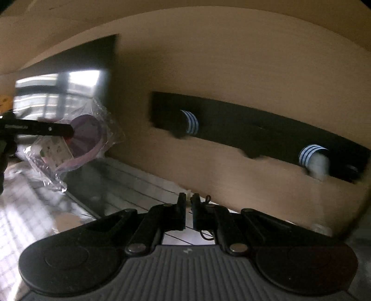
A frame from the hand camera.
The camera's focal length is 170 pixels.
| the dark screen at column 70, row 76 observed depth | 33.2cm |
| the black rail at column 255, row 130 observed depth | 30.6cm |
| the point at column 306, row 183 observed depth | 28.7cm |
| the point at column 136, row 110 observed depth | 40.5cm |
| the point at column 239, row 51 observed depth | 28.1cm |
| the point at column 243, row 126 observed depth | 31.5cm |
